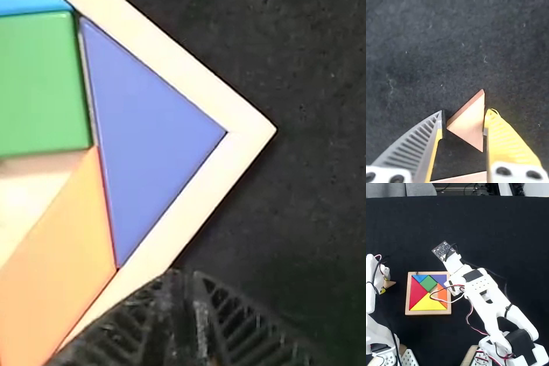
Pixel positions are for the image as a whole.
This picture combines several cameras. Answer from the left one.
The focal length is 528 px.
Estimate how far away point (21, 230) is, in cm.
15.0
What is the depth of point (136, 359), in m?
0.10
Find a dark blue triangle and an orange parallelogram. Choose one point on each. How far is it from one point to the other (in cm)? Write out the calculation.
Dark blue triangle: at (141, 142), depth ≈ 14.7 cm
Orange parallelogram: at (53, 279), depth ≈ 15.0 cm
Gap across the image ≈ 4.6 cm
Depth gap = 15.0 - 14.7 = 0.3 cm
Distance = sqrt(gap across the image^2 + depth gap^2) = sqrt(4.6^2 + 0.3^2) = 4.6 cm
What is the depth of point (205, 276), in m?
0.13
